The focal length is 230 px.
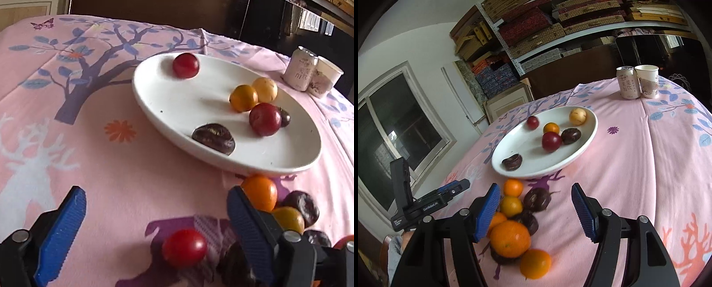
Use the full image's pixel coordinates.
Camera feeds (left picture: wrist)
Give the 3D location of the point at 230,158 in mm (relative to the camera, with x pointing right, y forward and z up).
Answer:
(43, 184, -12)

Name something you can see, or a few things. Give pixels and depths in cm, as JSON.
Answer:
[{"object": "pale yellow fruit", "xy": [265, 89], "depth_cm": 33.7}, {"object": "pink cloth", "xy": [15, 109], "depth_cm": 21.3}]

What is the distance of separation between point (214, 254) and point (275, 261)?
0.348 ft

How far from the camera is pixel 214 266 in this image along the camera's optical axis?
156 mm

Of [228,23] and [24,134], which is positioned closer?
[24,134]

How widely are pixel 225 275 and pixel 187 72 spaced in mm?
269

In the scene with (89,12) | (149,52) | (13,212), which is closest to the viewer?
(13,212)

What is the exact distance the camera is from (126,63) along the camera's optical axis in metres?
0.35

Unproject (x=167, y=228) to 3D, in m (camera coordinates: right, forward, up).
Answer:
(-0.007, 0.172, -0.066)

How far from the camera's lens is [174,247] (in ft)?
0.45

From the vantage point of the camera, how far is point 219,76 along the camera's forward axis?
0.37 m

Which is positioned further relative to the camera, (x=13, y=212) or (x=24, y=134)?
(x=24, y=134)

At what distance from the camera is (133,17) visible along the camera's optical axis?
101.2 centimetres

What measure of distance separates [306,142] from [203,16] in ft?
3.33

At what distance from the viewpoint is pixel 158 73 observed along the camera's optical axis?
31.0 centimetres

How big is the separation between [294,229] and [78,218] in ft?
0.51

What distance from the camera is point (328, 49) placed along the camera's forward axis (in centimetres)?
113.9

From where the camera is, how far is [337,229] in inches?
8.07
